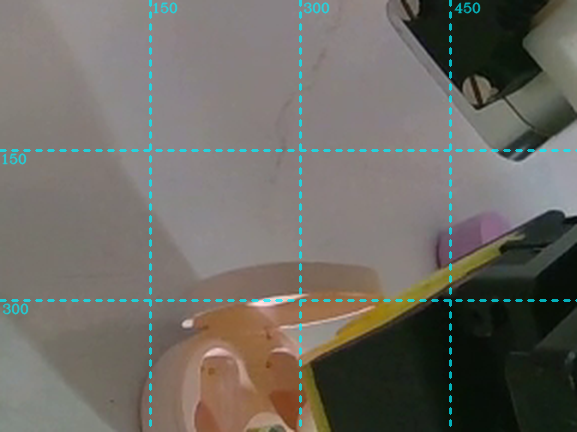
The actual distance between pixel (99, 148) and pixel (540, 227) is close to 11.9 cm.
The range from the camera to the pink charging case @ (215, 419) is 20.0 cm.
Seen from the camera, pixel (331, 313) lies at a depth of 22.1 cm.
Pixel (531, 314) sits 14.0 cm from the camera.
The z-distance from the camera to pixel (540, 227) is 18.9 cm.
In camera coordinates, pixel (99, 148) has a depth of 22.2 cm.
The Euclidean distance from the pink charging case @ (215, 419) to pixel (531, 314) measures 9.1 cm.
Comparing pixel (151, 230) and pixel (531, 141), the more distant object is pixel (151, 230).
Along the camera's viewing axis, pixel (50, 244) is 19.9 cm out.
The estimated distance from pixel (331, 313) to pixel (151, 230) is 5.6 cm.
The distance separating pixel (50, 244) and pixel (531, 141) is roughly 11.8 cm.
